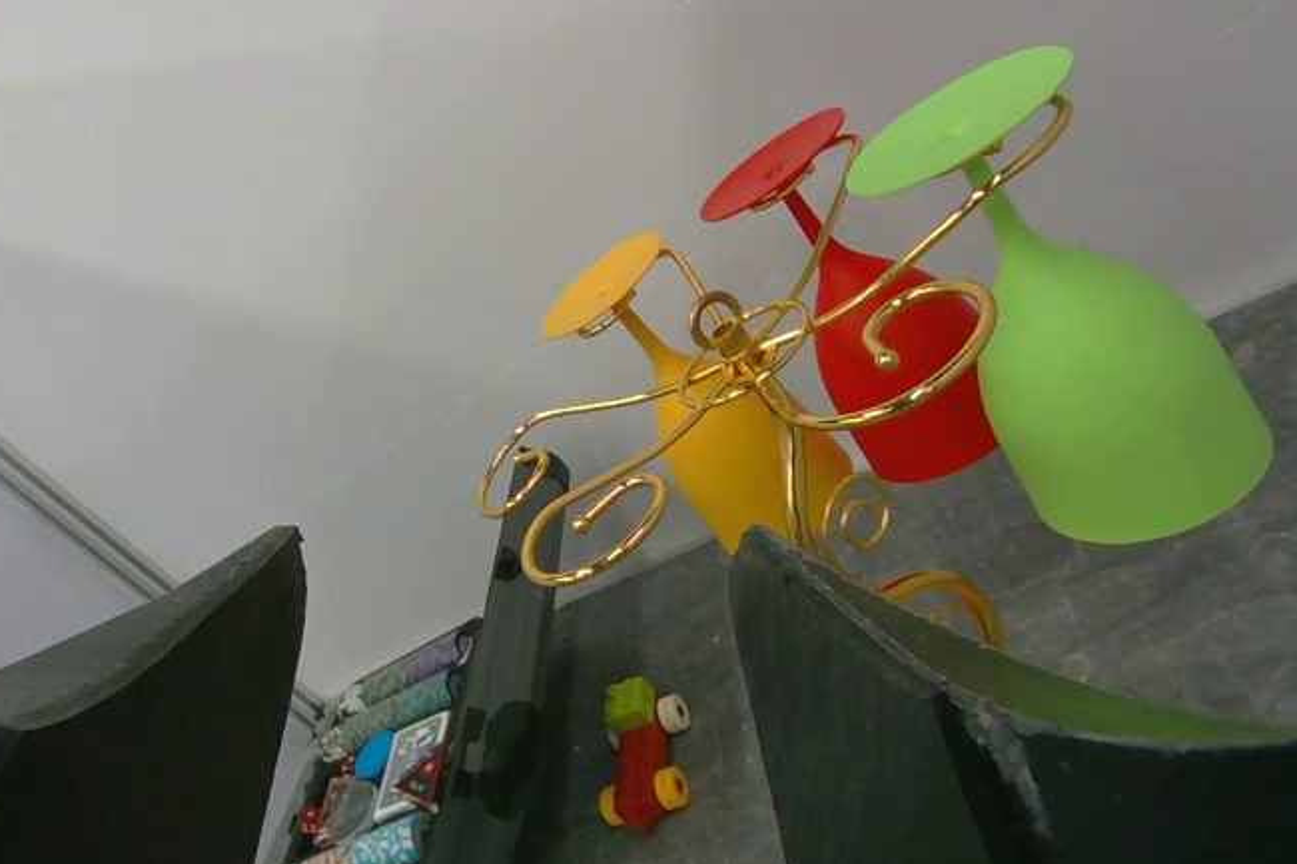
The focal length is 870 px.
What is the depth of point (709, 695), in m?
0.665
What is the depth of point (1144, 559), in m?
0.509
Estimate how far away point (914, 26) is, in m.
0.564
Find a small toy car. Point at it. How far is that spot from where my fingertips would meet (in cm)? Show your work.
Where the fingertips would meet: at (517, 543), depth ≈ 15.0 cm
Small toy car: at (645, 793), depth ≈ 60.0 cm
Forward = object depth − fingertip depth = 60.0 − 15.0 = 45.0 cm
Right of the fingertips ≈ 8.5 cm
Down from the fingertips ≈ 22.5 cm
Distance = √(forward² + right² + down²) = √(45.0² + 8.5² + 22.5²) = 51.0 cm
